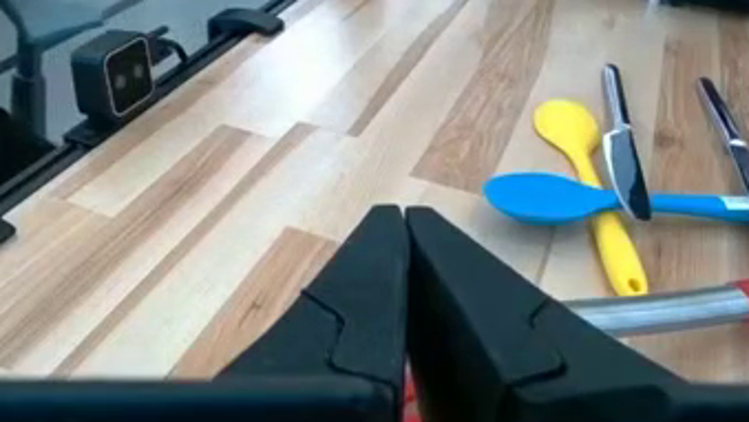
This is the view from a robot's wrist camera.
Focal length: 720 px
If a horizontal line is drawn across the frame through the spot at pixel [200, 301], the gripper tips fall above it.
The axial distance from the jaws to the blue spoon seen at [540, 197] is 25 centimeters.
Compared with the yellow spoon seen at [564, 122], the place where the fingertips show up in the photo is lower.
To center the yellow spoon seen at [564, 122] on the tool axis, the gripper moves 14 centimeters to the right and 12 centimeters down.
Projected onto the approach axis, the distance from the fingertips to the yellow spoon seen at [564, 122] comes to 36 centimeters.
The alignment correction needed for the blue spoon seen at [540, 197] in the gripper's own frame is 10 centimeters to the right and 12 centimeters down.
